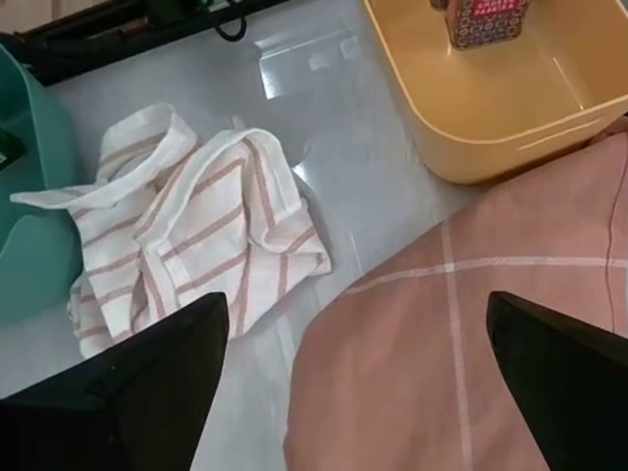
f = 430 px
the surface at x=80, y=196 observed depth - 34.4 cm.
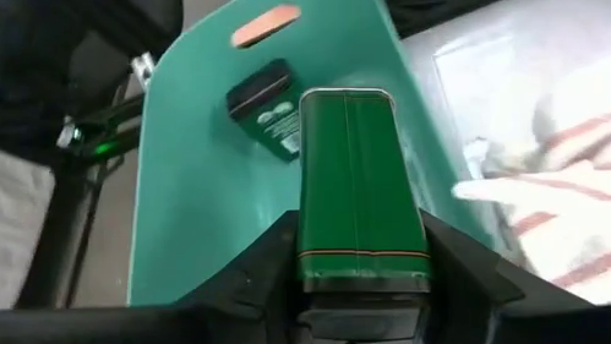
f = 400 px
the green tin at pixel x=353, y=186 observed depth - 8.9 cm.
